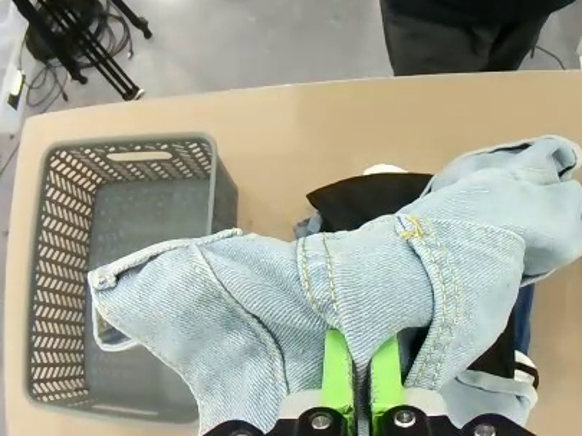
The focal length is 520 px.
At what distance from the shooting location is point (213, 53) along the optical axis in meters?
1.757

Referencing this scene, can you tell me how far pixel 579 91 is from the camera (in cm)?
61.2

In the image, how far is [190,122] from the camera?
69.0 centimetres

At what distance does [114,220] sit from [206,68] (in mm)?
1200

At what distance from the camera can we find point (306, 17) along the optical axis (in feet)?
5.681

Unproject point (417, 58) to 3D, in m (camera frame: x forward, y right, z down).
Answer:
(0.855, 0.216, -0.279)

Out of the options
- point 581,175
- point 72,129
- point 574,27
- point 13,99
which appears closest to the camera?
point 581,175

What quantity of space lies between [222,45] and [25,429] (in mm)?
1455

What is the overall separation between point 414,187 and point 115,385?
0.440 meters

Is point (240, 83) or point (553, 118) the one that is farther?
point (240, 83)

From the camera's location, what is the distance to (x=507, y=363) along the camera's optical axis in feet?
1.638

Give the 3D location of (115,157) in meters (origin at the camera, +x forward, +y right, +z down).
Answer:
(0.604, -0.213, -0.072)

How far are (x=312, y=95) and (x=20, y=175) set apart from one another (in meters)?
0.454

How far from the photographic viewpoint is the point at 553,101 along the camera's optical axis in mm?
615

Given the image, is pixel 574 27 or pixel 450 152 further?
pixel 574 27

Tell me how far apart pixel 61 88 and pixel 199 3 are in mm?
622

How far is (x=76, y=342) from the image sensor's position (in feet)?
2.037

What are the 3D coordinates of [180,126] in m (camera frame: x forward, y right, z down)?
(0.691, -0.152, -0.123)

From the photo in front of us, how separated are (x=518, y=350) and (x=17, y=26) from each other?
2.082 m

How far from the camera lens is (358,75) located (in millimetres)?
1649

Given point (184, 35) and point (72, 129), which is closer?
point (72, 129)

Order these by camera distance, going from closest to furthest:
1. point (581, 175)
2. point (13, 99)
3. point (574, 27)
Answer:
point (581, 175) < point (574, 27) < point (13, 99)

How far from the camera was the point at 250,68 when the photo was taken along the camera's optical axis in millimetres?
1719
